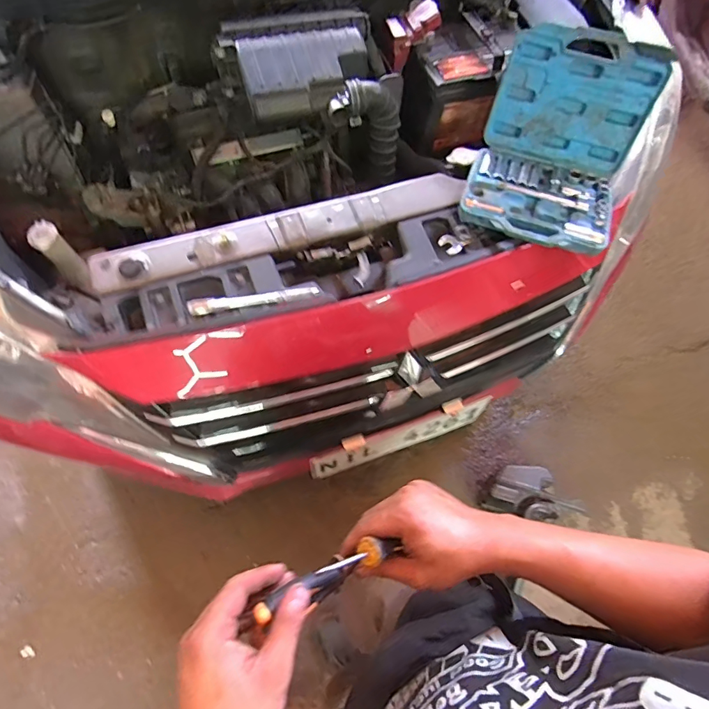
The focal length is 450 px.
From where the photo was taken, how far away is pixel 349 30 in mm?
794

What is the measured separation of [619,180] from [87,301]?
37.57 inches

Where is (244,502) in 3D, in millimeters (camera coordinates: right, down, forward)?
(-314, 423, 1289)

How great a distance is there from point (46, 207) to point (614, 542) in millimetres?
1094

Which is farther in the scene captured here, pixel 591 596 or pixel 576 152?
pixel 576 152

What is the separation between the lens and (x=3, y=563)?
119.7 cm

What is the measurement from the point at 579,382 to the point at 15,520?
5.690 feet

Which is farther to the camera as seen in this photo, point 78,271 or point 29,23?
point 29,23

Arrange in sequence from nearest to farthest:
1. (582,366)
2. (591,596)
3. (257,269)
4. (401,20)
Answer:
(591,596), (257,269), (401,20), (582,366)

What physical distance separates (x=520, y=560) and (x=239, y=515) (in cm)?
106.2

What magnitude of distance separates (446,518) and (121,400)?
1.651ft

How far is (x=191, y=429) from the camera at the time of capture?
0.71 m

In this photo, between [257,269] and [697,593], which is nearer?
[697,593]

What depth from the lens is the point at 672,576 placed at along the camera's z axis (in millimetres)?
357

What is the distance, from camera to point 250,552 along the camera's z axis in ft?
4.14

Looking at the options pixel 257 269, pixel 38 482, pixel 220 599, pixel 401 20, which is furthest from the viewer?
pixel 38 482

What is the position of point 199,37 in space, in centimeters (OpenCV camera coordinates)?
(-33.0, -67.7, 96.1)

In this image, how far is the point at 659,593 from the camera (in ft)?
1.16

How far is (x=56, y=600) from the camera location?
1173 millimetres

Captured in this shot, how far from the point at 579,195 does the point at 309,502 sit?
1.04 m

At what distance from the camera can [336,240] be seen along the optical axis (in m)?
0.77

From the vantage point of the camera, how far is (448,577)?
14.79 inches

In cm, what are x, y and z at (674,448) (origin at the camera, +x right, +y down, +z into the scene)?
(105.5, 31.0, 148.4)
